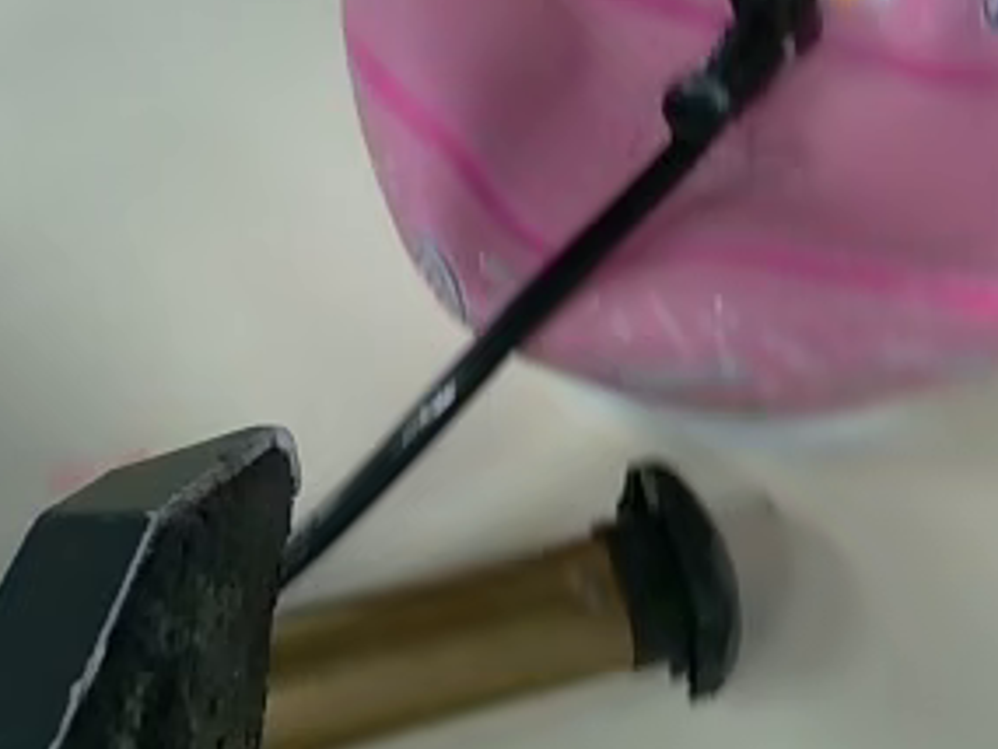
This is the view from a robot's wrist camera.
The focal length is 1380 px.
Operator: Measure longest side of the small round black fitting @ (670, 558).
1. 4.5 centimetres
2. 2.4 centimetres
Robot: 1. 4.5 centimetres
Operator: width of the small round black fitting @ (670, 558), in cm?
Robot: 2.0 centimetres.
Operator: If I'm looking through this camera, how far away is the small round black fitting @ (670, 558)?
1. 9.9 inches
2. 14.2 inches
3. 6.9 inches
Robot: 1. 9.9 inches
